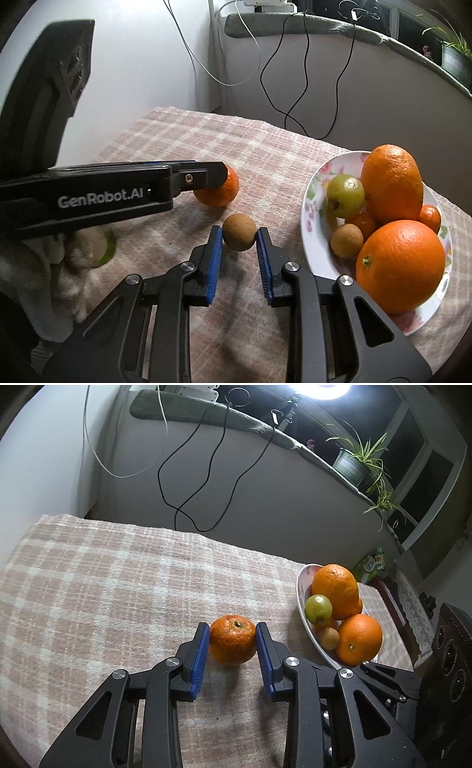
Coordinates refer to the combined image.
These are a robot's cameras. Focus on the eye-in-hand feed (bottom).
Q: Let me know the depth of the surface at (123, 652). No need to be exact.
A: 4 in
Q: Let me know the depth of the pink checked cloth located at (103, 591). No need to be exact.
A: 5 in
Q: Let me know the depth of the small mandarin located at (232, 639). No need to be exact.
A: 5 in
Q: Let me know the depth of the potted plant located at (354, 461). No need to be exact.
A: 17 in
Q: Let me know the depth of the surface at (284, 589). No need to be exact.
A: 9 in
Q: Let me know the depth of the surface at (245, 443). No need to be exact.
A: 13 in
